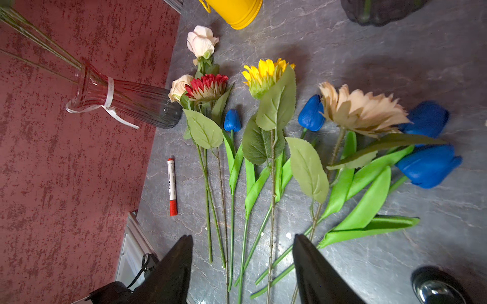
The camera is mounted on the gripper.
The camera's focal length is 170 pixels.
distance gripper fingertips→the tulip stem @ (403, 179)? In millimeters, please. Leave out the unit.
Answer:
191
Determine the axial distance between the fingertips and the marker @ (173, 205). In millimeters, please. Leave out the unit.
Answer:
272
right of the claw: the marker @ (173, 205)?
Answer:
No.
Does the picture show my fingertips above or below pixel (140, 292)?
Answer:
Above.
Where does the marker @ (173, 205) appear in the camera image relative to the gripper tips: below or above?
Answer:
Above.
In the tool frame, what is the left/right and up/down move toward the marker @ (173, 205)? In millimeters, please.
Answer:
left 177, down 233
